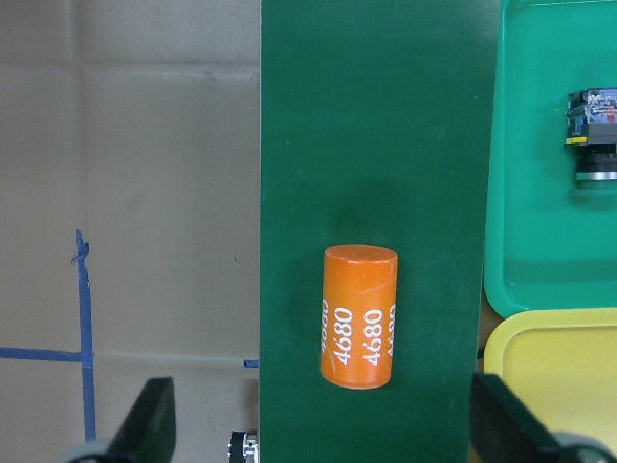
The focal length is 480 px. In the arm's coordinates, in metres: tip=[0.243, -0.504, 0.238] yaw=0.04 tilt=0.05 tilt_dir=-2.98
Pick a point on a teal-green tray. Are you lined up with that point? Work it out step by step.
Teal-green tray: at (550, 254)
Going straight down, the gripper lands at: (314, 274)
Gap right in the picture ~ 0.189 m
Gap up in the picture ~ -0.001 m
Picture right, in the arm's axes = (cos(yaw), sin(yaw)) = (cos(0.04), sin(0.04)) = (0.999, 0.040)
Picture up, in the arm's axes = (-sin(yaw), cos(yaw)) = (-0.040, 0.999)
Move = gap right * picture right + gap up * picture up = 0.189 * (0.999, 0.040) + (-0.001) * (-0.040, 0.999) = (0.189, 0.007) m
Goal = tip + move = (0.243, -0.504) + (0.189, 0.007) = (0.432, -0.497) m
Length of the move = sqrt(0.189**2 + 0.007**2) = 0.189 m
Lined up (within 0.02 m)? 0.189 >= 0.02, so no
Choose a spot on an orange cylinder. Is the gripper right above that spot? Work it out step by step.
Orange cylinder: at (359, 271)
Going straight down, the gripper lands at: (314, 274)
Gap right in the picture ~ 0.027 m
Gap up in the picture ~ 0.010 m
Picture right, in the arm's axes = (cos(yaw), sin(yaw)) = (cos(0.04), sin(0.04)) = (0.999, 0.040)
Picture up, in the arm's axes = (-sin(yaw), cos(yaw)) = (-0.040, 0.999)
Move = gap right * picture right + gap up * picture up = 0.027 * (0.999, 0.040) + 0.010 * (-0.040, 0.999) = (0.027, 0.011) m
Goal = tip + move = (0.243, -0.504) + (0.027, 0.011) = (0.270, -0.493) m
Length of the move = sqrt(0.027**2 + 0.011**2) = 0.029 m
Lined up (within 0.02 m)? 0.029 >= 0.02, so no
